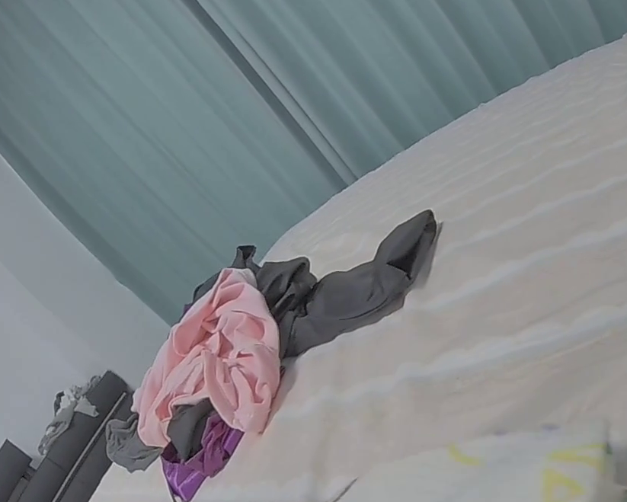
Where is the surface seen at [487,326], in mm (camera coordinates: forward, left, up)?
(211, -99, -41)

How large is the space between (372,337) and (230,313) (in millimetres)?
199

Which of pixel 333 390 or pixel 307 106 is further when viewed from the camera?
pixel 307 106

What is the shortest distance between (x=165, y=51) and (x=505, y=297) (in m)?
1.829

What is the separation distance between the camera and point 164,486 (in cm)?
41.6

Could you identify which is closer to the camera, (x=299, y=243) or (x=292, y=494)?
(x=292, y=494)

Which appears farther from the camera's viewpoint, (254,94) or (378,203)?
(254,94)

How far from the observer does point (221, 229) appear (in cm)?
200.9

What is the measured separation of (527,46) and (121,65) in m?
1.620

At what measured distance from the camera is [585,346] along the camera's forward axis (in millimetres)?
145

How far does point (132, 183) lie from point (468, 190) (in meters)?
1.976

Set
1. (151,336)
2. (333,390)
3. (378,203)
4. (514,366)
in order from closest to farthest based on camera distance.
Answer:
(514,366), (333,390), (378,203), (151,336)

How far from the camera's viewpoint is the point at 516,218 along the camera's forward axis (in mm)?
305

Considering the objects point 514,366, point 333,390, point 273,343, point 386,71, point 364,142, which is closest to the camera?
point 514,366

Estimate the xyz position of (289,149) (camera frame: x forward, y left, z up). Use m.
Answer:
(1.663, 0.101, 0.404)

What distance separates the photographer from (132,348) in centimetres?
227.2

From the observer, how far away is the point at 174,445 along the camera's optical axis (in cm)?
35.8

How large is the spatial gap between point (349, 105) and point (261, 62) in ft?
1.212

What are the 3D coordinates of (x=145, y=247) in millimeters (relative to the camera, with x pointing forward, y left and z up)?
(2258, 929, 49)

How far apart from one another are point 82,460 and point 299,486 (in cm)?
217.0

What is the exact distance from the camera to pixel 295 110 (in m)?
1.554

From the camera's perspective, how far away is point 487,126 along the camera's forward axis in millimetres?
727

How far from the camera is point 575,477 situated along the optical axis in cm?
6.7
